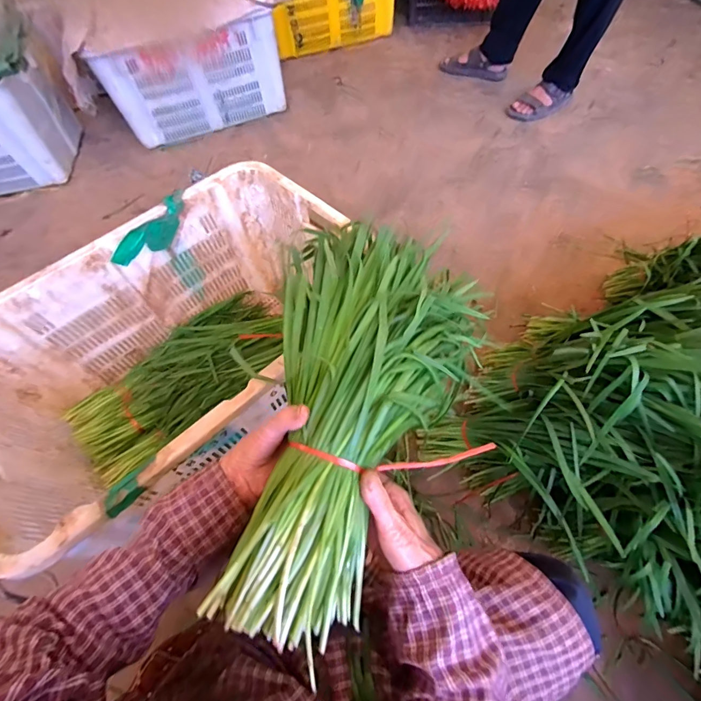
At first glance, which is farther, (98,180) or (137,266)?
(98,180)

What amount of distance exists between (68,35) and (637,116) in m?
1.895

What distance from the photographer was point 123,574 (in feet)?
1.105

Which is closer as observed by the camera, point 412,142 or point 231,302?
point 231,302

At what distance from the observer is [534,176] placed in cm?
123.6

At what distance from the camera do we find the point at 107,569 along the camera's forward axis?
33.9 centimetres

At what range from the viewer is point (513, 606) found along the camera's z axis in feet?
1.245

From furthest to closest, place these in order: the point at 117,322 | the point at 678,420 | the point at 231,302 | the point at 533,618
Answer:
the point at 231,302 > the point at 117,322 > the point at 678,420 > the point at 533,618

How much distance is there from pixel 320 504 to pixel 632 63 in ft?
6.845

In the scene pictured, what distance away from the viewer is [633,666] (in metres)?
0.614

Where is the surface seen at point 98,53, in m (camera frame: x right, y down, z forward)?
(-0.759, -0.900, 1.185)

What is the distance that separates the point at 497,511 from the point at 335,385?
1.914 ft

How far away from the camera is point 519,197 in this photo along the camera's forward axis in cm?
119.7

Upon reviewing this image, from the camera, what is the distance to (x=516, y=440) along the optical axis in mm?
627

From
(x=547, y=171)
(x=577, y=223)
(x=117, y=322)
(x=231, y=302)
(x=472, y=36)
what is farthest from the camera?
(x=472, y=36)

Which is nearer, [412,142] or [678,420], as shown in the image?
[678,420]

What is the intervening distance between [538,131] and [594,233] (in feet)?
1.674

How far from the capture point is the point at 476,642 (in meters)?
0.305

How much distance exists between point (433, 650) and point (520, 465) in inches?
15.54

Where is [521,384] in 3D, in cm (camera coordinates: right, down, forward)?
(30.9, 6.2, 68.1)

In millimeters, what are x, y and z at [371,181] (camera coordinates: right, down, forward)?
(74, -572, 1292)

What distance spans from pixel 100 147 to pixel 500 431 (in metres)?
1.807

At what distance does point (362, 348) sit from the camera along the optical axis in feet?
1.153
